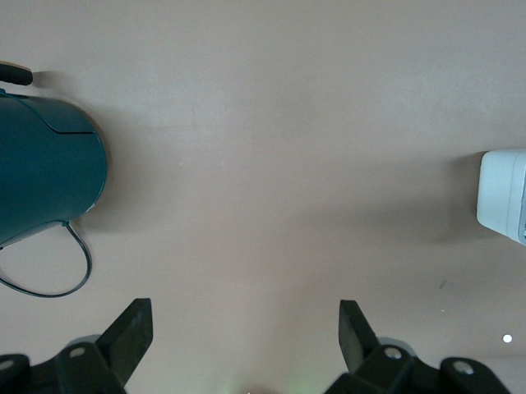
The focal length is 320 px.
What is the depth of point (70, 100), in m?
0.575
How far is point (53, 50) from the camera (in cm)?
55.9
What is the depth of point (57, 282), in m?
0.650
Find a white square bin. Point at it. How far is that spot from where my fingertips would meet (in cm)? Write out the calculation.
Where the fingertips would meet: at (245, 320), depth ≈ 16.4 cm
White square bin: at (501, 201), depth ≈ 51.9 cm
Forward = object depth - fingertip depth = 51.9 - 16.4 = 35.5 cm
Right of the fingertips ≈ 39.8 cm
Down from the fingertips ≈ -6.1 cm
Total distance = √(forward² + right² + down²) = √(35.5² + 39.8² + (-6.1)²) = 53.7 cm
